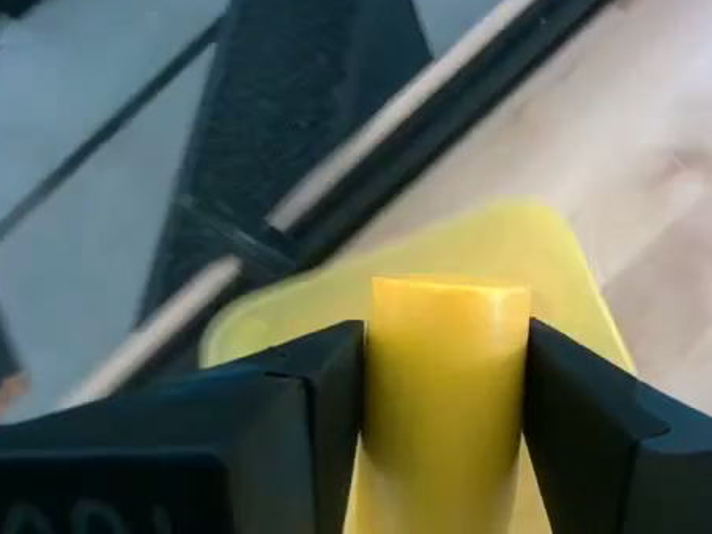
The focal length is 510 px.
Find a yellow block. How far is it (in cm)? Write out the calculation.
Location: (449, 323)
Opposite edges: (366, 402), (520, 416)
Span in the image = √((520 - 366)² + (416 - 402)²) = 155 px
Physical span ≈ 2.7 cm
Depth = focal length × physical span / span in the image = 510 × 2.7 / 155 = 8.9 cm
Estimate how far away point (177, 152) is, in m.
1.55
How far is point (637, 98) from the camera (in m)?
0.23
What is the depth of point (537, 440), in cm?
8.7
